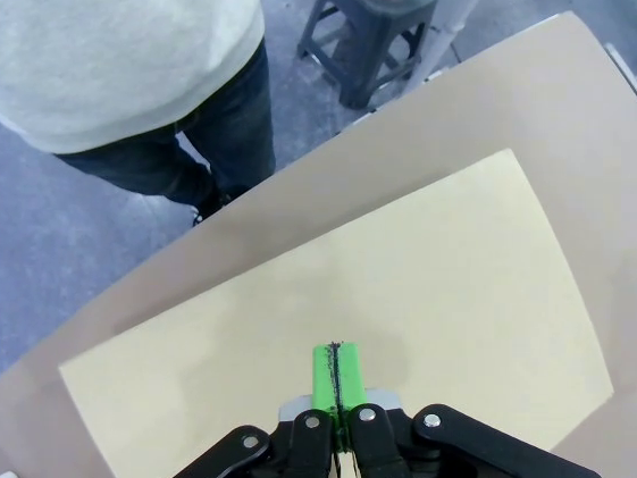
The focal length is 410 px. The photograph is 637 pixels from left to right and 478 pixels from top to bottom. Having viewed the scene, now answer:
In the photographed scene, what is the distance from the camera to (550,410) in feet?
0.793

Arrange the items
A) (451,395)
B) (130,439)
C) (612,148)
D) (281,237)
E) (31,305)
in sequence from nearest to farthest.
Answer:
(130,439) < (451,395) < (281,237) < (612,148) < (31,305)

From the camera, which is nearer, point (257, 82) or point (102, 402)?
point (102, 402)

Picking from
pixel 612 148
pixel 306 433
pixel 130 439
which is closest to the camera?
pixel 306 433

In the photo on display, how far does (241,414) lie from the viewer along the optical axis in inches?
8.49

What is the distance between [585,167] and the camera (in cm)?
41.8

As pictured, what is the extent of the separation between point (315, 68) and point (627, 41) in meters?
1.829

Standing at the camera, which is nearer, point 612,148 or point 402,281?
point 402,281

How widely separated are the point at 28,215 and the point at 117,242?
1.268 feet

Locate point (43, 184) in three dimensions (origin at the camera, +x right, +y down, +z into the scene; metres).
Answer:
(-0.988, -0.193, 1.245)

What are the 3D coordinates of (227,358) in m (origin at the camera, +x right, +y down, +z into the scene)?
(-0.051, 0.066, 0.220)

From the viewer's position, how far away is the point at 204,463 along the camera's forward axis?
86 millimetres

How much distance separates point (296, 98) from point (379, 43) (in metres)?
0.399

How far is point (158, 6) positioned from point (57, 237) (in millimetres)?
1234

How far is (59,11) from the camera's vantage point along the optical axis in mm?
219

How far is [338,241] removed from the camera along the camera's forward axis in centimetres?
23.9

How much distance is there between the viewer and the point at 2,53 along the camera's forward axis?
0.220 metres

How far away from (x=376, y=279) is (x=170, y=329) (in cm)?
12.1

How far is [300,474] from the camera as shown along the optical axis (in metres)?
0.083

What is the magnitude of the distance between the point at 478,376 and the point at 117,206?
1.303 meters

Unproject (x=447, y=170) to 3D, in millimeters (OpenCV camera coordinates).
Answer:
(127, -67, 389)

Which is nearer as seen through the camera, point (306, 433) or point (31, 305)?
point (306, 433)

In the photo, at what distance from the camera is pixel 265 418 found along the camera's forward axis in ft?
0.712
